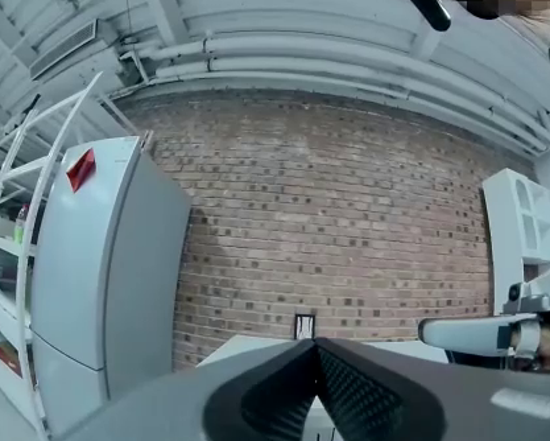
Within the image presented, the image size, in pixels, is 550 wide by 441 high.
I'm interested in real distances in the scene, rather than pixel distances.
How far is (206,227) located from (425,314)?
1.48m

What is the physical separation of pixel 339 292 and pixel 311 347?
1057mm

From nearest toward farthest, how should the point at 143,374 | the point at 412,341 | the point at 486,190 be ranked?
the point at 143,374, the point at 412,341, the point at 486,190

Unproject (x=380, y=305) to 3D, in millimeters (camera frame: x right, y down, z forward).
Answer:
(607, 493, 987)

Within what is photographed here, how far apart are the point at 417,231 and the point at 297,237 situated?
0.79 meters

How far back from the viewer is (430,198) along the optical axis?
3.772 ft

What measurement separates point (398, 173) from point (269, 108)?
3.525ft

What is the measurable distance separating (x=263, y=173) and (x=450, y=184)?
1395mm

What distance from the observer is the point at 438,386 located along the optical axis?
3.6 cm

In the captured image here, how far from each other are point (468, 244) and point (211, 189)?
1843mm

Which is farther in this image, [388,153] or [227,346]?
[388,153]

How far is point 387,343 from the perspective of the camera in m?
0.88

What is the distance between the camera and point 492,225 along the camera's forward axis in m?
0.95

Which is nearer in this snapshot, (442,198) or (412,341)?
(412,341)

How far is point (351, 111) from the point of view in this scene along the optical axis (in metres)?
1.42

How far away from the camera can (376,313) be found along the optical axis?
0.98 meters

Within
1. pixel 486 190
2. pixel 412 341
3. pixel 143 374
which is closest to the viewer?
pixel 143 374

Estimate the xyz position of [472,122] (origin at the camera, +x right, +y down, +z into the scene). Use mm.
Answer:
(1684, -953, 1177)

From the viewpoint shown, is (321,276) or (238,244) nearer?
(321,276)

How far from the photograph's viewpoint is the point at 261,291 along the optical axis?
3.567 feet

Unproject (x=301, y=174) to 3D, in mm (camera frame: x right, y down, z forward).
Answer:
(165, -296, 1276)

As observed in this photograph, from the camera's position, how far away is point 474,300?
89.9cm

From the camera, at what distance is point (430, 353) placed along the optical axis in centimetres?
66.0
